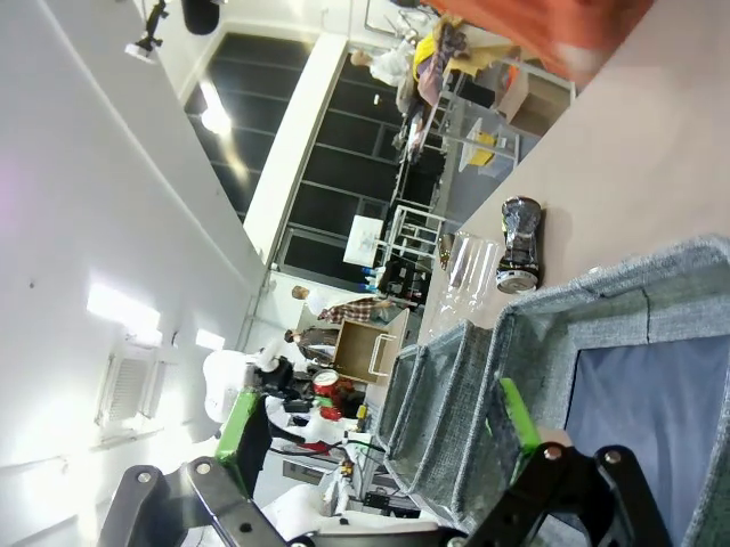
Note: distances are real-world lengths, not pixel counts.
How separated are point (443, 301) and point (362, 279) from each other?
13.987 ft

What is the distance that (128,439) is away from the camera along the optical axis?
2749 mm

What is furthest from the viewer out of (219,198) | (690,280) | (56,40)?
(219,198)

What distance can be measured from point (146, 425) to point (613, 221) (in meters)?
3.678

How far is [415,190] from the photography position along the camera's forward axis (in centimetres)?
527.5

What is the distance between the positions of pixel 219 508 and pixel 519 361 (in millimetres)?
360

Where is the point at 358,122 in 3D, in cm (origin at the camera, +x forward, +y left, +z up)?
(535.3, 9.5, 217.1)

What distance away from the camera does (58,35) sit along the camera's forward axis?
1283 mm

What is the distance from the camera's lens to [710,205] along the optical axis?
0.223 m

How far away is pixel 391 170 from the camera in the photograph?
5350mm

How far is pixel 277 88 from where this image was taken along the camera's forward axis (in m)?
5.191

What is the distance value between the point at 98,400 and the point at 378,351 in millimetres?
1921

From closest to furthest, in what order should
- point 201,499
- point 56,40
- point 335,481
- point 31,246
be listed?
point 201,499, point 56,40, point 31,246, point 335,481

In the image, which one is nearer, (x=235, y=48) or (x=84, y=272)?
(x=84, y=272)

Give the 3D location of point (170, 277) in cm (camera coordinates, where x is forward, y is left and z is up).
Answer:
(315.9, 160.7, 3.9)

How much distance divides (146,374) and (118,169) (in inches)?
65.98

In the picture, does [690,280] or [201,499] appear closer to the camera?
[201,499]

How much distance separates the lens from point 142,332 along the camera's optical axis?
2.816 metres

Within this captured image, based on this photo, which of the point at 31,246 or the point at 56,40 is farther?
the point at 31,246

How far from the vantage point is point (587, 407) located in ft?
1.051

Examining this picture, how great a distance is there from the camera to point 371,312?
4241 millimetres

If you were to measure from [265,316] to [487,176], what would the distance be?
3.253 metres

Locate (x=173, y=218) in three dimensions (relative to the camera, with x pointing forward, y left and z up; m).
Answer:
(2.995, 1.506, 0.503)
